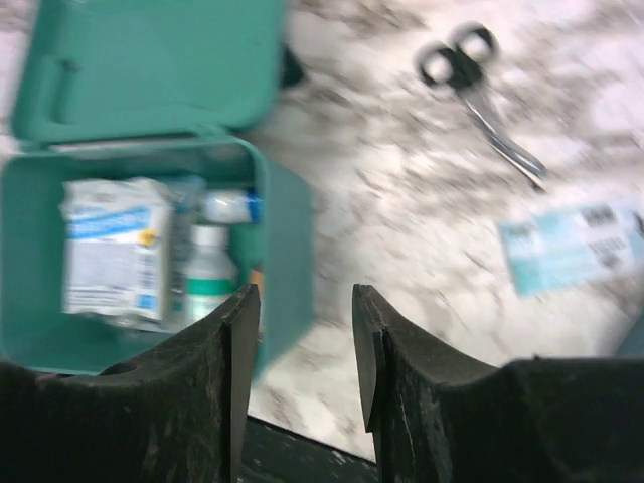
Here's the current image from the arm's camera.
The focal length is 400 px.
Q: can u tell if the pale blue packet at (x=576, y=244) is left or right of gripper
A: It's right for the pale blue packet at (x=576, y=244).
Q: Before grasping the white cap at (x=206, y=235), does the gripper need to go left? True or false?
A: true
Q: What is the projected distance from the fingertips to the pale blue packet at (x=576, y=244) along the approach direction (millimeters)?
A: About 108 mm.
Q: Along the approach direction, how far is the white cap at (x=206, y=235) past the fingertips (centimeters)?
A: Around 14.1 cm forward.
